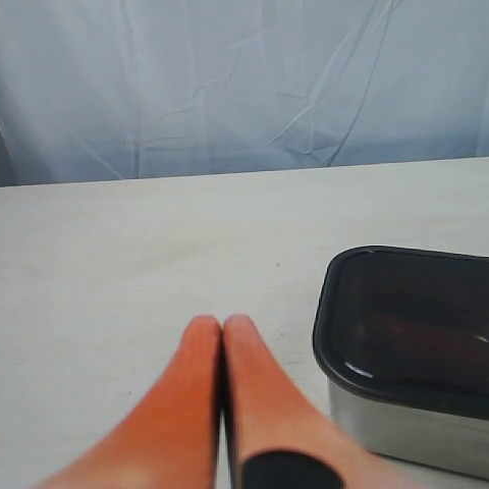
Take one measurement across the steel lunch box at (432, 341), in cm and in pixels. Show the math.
Physical size ≈ 14.1 cm
Edges: (419, 462), (443, 253)
Apparent size = √((443 - 419)² + (462 - 253)²) = 210 px
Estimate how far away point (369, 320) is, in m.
0.306
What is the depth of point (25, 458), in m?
0.321
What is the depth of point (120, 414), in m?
0.347
